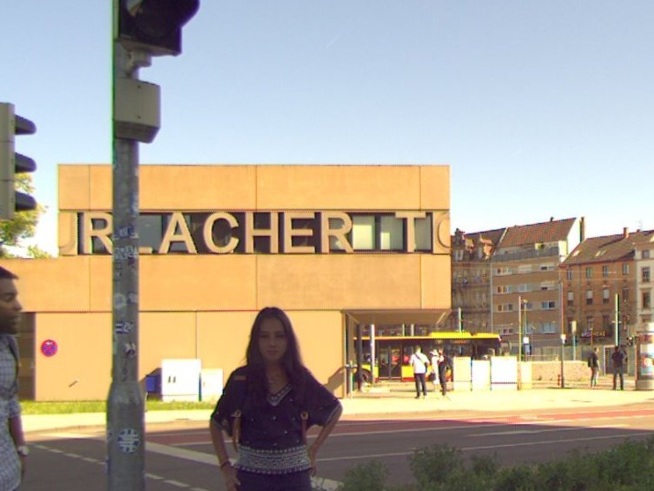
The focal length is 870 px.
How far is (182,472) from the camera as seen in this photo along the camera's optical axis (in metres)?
10.5

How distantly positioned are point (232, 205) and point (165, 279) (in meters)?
3.20

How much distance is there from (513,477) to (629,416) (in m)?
11.1

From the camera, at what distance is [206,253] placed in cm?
2955

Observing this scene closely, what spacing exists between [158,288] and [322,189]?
6195 millimetres

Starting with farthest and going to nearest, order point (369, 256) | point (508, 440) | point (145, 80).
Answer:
point (369, 256) > point (508, 440) > point (145, 80)

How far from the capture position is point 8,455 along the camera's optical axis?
152 inches

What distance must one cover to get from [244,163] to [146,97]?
85.6ft

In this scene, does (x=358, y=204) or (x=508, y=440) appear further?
(x=358, y=204)

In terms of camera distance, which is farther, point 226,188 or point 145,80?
point 226,188

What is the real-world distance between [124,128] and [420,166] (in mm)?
25812

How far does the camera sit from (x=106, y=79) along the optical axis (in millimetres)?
3817

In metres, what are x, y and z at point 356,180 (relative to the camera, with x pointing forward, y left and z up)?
(29.39, -1.01, 2.07)

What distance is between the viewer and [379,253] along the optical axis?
2902cm

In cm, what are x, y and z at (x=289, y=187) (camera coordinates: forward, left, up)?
(2955, 117, 182)

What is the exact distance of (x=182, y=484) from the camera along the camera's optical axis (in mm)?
9518

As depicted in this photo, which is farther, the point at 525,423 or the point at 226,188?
the point at 226,188

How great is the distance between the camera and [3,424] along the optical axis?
3905 mm

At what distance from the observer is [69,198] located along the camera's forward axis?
3015 cm

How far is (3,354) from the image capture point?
3.80 m

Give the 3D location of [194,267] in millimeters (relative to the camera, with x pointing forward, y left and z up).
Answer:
(29536, 4248, -731)

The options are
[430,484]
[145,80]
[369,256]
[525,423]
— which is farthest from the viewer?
[369,256]

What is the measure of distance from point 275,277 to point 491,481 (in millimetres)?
20743
